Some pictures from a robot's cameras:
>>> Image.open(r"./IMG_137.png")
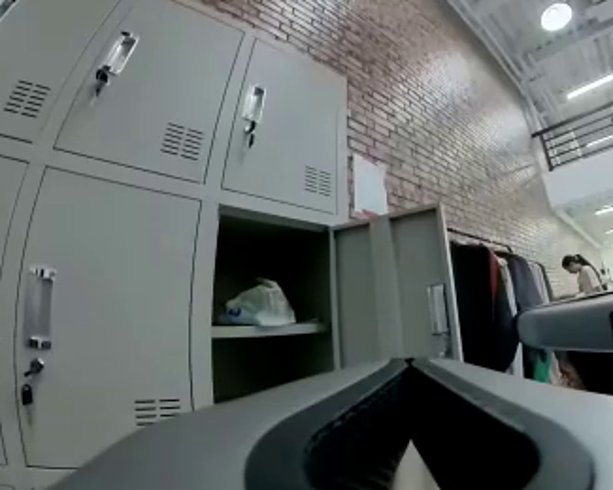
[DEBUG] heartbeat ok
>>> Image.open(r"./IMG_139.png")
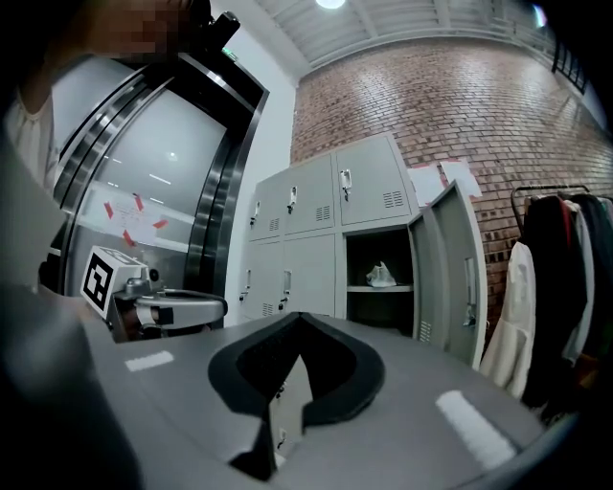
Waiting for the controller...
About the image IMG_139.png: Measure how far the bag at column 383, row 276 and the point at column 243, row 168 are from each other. I'd say 1064 millimeters.
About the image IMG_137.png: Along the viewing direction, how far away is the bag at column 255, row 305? The camera is 593 millimeters from the bag at column 255, row 305.
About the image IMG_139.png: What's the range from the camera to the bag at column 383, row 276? Maybe 490 millimeters.
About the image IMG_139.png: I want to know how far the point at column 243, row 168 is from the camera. About 918 millimeters.
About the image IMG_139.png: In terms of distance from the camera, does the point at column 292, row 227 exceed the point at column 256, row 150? Nope.
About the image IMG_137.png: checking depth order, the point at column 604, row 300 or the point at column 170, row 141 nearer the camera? The point at column 604, row 300 is nearer the lens.
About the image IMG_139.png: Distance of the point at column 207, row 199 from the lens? I'd say 868 millimeters.
